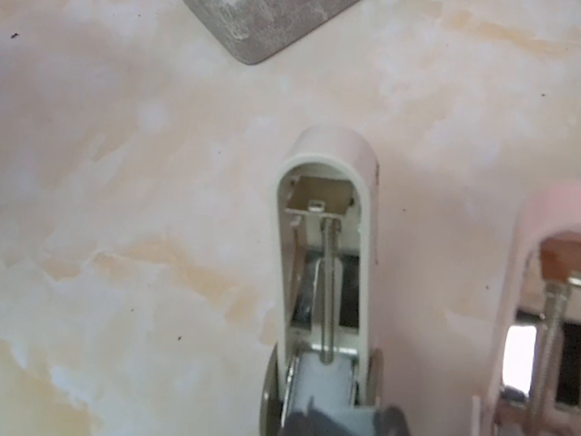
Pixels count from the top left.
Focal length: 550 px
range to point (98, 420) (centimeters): 17
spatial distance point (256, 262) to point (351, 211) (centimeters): 7
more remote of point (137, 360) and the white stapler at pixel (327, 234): point (137, 360)
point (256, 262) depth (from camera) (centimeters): 18
